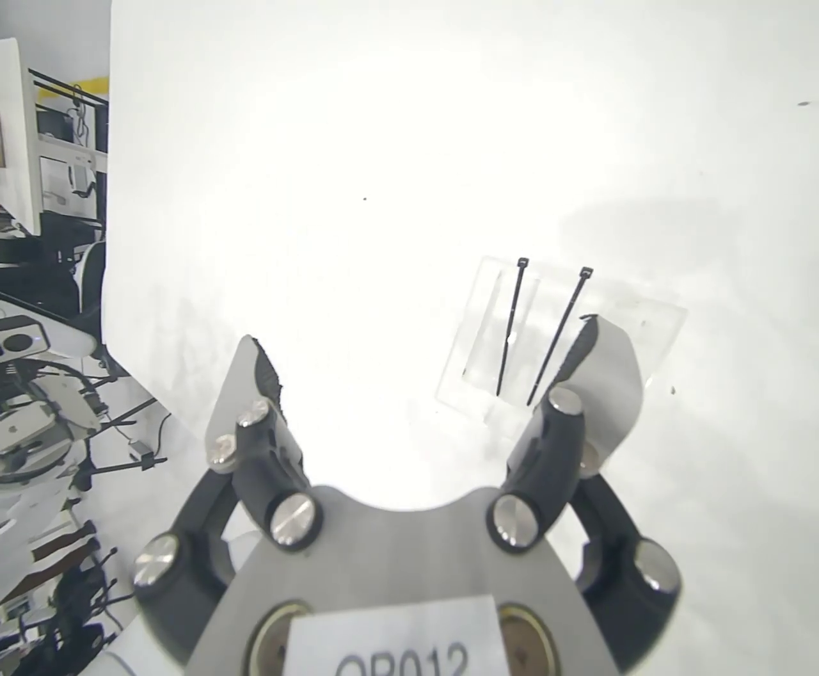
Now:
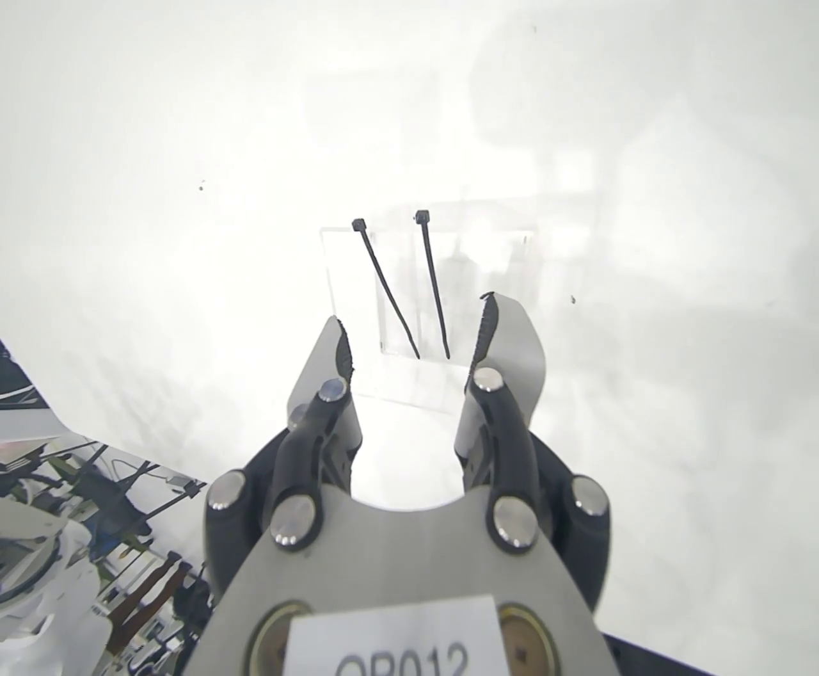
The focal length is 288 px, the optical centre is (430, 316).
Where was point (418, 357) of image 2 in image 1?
[497, 394]
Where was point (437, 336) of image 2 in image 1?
[524, 380]
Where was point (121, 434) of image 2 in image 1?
[156, 373]
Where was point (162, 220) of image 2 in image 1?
[321, 211]
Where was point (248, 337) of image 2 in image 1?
[337, 324]
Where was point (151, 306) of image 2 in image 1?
[266, 272]
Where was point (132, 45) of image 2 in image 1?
[376, 93]
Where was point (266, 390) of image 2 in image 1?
[325, 377]
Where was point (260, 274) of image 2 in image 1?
[380, 276]
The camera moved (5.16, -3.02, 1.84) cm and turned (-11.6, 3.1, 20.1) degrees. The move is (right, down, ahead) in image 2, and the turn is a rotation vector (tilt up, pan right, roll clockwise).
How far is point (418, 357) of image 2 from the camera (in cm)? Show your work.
Match in image 1: (497, 394)
Lens distortion: small
Without the rotation = (497, 394) rotated by (11.6, -3.1, -20.1) degrees = (491, 311)
Disparity in x = 491 - 418 = 73 px
Pixels from centre = 491 - 430 = 61 px
Depth = (focal length · move right - pixels from centre · move ahead) / disparity = (288 · 5.16 - 61 · 1.84) / 73 = (1486.08 - 112.24) / 73 = 1373.84 / 73 = 18.8 cm
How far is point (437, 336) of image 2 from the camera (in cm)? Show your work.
Match in image 1: (524, 380)
Lens distortion: small
Without the rotation = (524, 380) rotated by (11.6, -3.1, -20.1) degrees = (512, 289)
Disparity in x = 512 - 437 = 75 px
Pixels from centre = 512 - 430 = 82 px
Depth = (focal length · move right - pixels from centre · move ahead) / disparity = (288 · 5.16 - 82 · 1.84) / 75 = (1486.08 - 150.88) / 75 = 1335.2 / 75 = 17.8 cm
